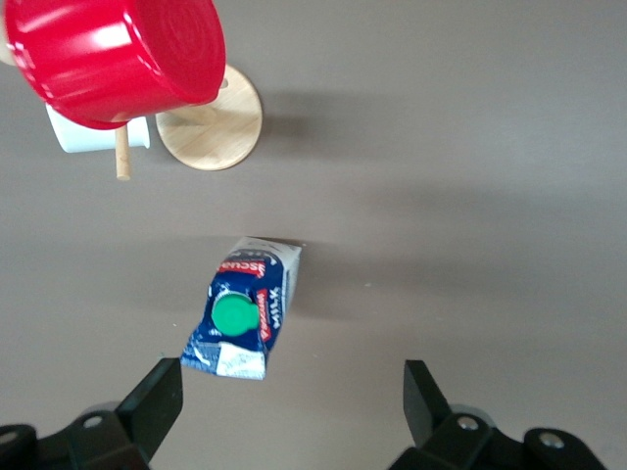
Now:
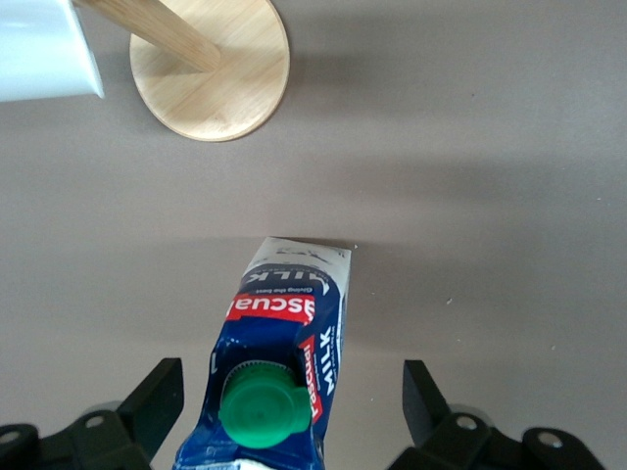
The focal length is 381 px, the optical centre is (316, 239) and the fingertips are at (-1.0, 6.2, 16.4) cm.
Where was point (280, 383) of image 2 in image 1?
[244, 302]
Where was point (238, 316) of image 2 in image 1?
[223, 270]
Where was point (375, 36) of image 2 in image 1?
[319, 107]
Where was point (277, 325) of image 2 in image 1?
[243, 276]
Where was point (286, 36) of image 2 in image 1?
[260, 105]
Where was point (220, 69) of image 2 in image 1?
[215, 123]
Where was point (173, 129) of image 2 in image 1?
[182, 161]
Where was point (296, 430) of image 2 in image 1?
[250, 326]
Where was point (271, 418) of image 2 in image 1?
[238, 320]
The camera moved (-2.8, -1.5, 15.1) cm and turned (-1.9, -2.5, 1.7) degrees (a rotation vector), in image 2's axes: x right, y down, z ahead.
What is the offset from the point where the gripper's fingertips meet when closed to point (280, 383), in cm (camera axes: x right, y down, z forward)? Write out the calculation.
In image 1: (244, 302)
Lens distortion: small
Corrected for the turn = (244, 302) rotated by (1.9, 2.5, -1.7) degrees = (263, 291)
Disparity in y = 291 - 383 = -92 px
Pixels from centre = 291 - 239 = 52 px
Depth = (focal length * move down - pixels from centre * move ahead) / disparity = (381 * (-1.5) - 52 * 15.1) / (-92) = (-571.5 - 785.2) / (-92) = -1356.7 / (-92) = 14.7 cm
Right of the camera = (x - centre x) * depth / focal length = (280 - 316) * 14.7 / 381 = -1.4 cm
Down from the camera = (y - centre y) * depth / focal length = (383 - 239) * 14.7 / 381 = 5.6 cm
Offset = (right, down, depth) - fingertips = (-1.4, 5.6, 14.7) - (-1.0, 6.2, 16.4) = (-0.4, -0.6, -1.7) cm
Would the fingertips close on that exact spot? yes
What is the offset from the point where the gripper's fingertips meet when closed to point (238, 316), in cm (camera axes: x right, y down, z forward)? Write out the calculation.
In image 1: (223, 270)
Lens distortion: small
Corrected for the turn = (223, 270) rotated by (1.9, 2.5, -1.7) degrees = (241, 260)
Disparity in y = 260 - 316 = -56 px
Pixels from centre = 260 - 239 = 21 px
Depth = (focal length * move down - pixels from centre * move ahead) / disparity = (381 * (-1.5) - 21 * 15.1) / (-56) = (-571.5 - 317.1) / (-56) = -888.6 / (-56) = 15.9 cm
Right of the camera = (x - centre x) * depth / focal length = (238 - 316) * 15.9 / 381 = -3.3 cm
Down from the camera = (y - centre y) * depth / focal length = (316 - 239) * 15.9 / 381 = 3.2 cm
Offset = (right, down, depth) - fingertips = (-3.3, 3.2, 15.9) - (-1.0, 6.2, 16.4) = (-2.3, -3.0, -0.5) cm
Would the fingertips close on that exact spot? no
